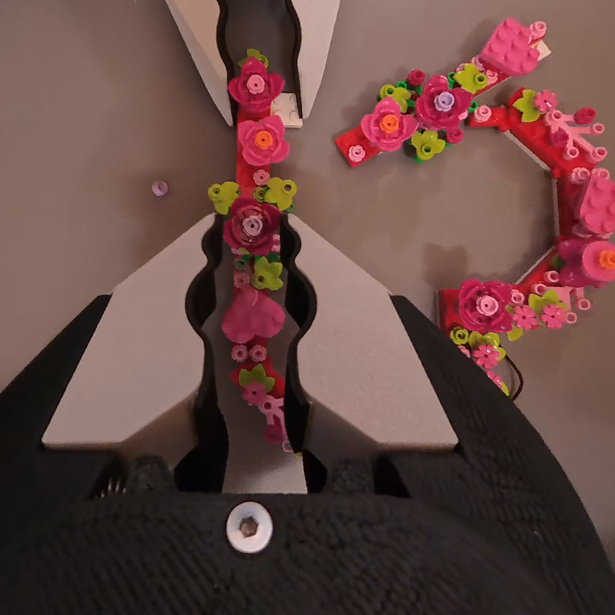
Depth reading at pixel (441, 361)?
About 8.4 centimeters.
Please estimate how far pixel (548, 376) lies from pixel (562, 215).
About 7.3 centimeters.
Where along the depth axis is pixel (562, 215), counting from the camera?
About 19.3 centimeters.
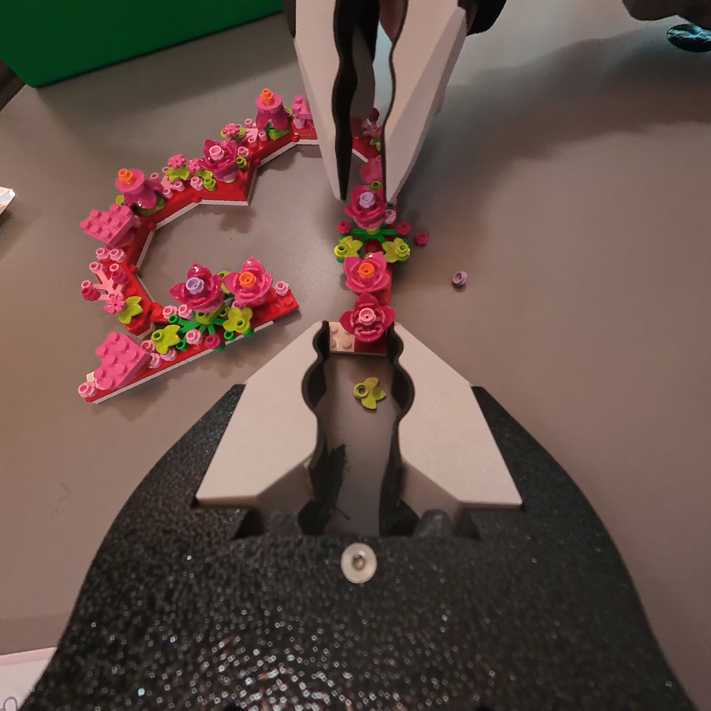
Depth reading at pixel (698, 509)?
About 12.5 centimeters.
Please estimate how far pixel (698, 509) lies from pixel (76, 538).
About 26.6 centimeters.
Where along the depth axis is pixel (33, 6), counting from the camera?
About 20.4 centimeters.
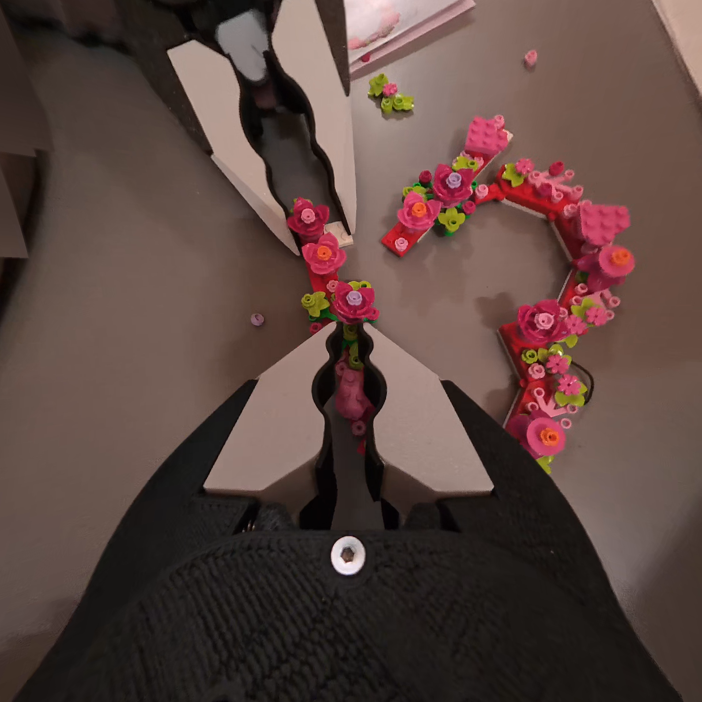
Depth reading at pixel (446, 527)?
About 6.1 centimeters.
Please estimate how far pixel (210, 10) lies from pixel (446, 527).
About 21.8 centimeters.
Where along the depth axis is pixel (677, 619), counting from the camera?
About 13.3 centimeters.
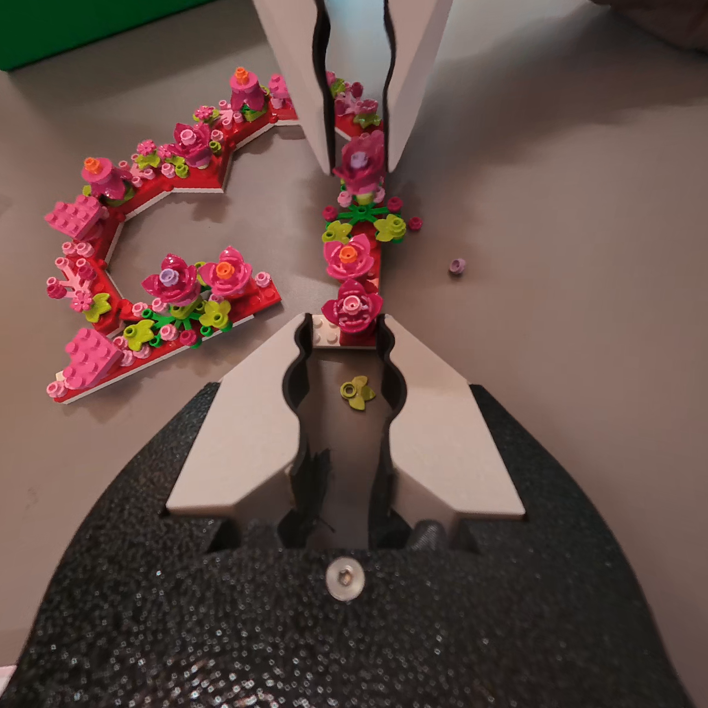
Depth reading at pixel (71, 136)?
About 21.2 centimeters.
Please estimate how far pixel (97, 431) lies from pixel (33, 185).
About 17.3 centimeters.
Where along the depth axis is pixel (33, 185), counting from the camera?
About 19.8 centimeters.
